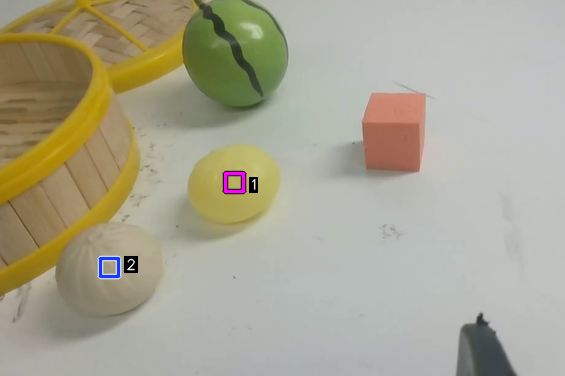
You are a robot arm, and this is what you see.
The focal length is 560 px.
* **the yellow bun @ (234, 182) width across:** 53 millimeters
